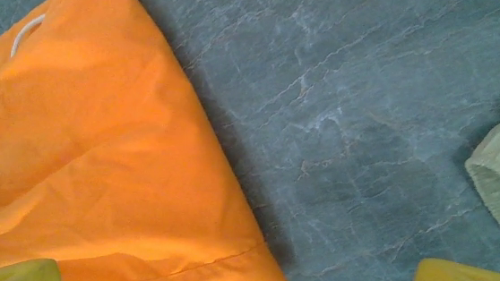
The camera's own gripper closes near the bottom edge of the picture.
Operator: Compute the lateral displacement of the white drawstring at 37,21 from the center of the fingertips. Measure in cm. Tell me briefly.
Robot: 16.9 centimeters left, approximately.
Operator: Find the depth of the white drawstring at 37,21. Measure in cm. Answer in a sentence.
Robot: It's about 29.3 centimeters away.
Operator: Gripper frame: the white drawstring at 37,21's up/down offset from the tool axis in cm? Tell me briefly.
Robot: 3.8 centimeters up in the wrist view.
